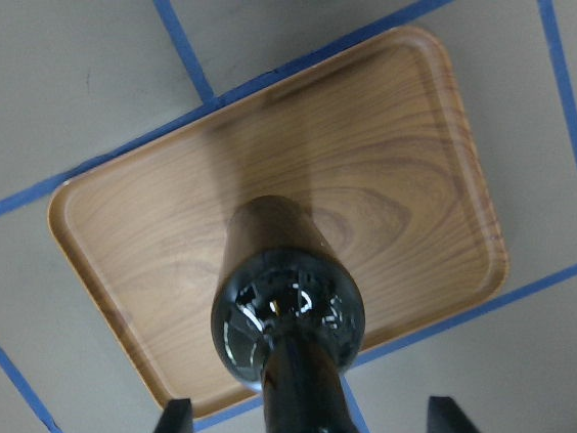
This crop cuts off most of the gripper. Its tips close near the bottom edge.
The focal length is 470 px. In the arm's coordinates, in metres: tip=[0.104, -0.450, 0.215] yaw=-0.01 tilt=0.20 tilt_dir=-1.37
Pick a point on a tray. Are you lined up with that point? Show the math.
Tray: pixel (362, 138)
Going straight down, the gripper lands at: (307, 417)
Offset right in the image ≈ 0.064 m
Offset up in the image ≈ 0.077 m
Image right, in the arm's axes = (cos(yaw), sin(yaw)) = (cos(-0.01), sin(-0.01)) = (1.000, -0.010)
Image up, in the arm's axes = (-sin(yaw), cos(yaw)) = (0.010, 1.000)
Move = offset right * image right + offset up * image up = 0.064 * (1.000, -0.010) + 0.077 * (0.010, 1.000) = (0.065, 0.076) m
Goal = tip + move = (0.104, -0.450) + (0.065, 0.076) = (0.169, -0.374) m
Length of the move = sqrt(0.065^2 + 0.076^2) = 0.100 m
Lined up (within 0.02 m)? 0.100 >= 0.02, so no
